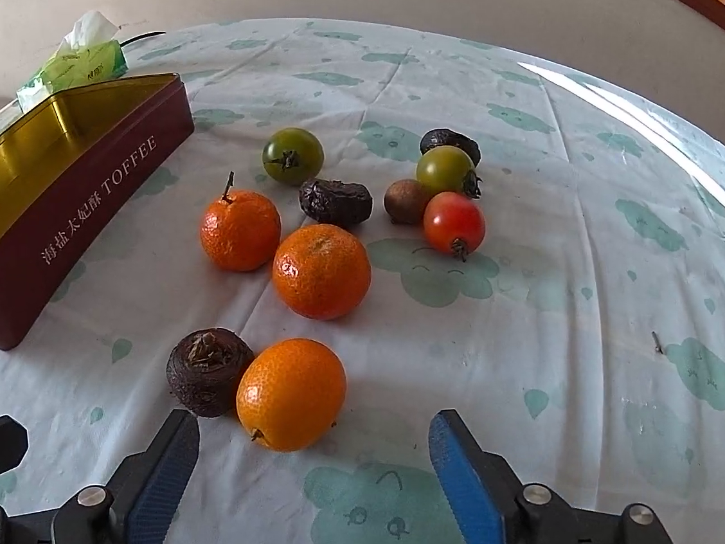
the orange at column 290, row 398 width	3 cm
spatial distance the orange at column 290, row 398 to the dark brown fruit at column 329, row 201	10 cm
